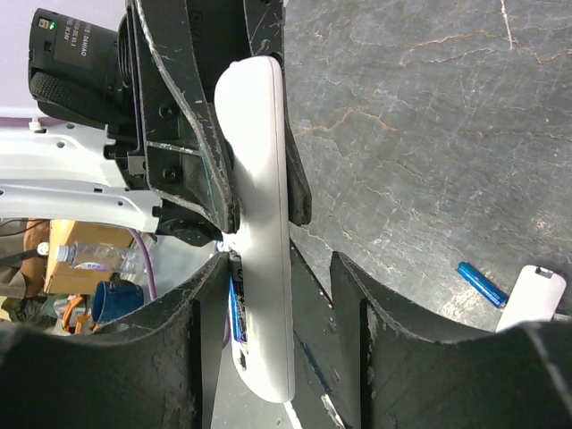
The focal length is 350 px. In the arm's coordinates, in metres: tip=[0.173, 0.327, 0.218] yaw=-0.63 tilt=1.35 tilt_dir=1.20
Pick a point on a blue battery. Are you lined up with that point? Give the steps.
Blue battery: pixel (479, 281)
Going straight down, the gripper lands at: (279, 257)
Error right in the image ≈ 0.012 m
Error up in the image ≈ 0.007 m (as if seen from straight overhead; perspective puts the point's pixel below the landing spot)
Image right, in the arm's axes = (cos(yaw), sin(yaw)) = (cos(-0.63), sin(-0.63)) = (0.808, -0.589)
Image up, in the arm's axes = (-sin(yaw), cos(yaw)) = (0.589, 0.808)
Move = error right * image right + error up * image up = 0.012 * (0.808, -0.589) + 0.007 * (0.589, 0.808) = (0.014, -0.001) m
Target = tip + move = (0.173, 0.327) + (0.014, -0.001) = (0.187, 0.326) m
Distance to move = sqrt(0.014^2 + (-0.001)^2) = 0.014 m
Lined up (within 0.02 m)? 0.014 < 0.02, so yes
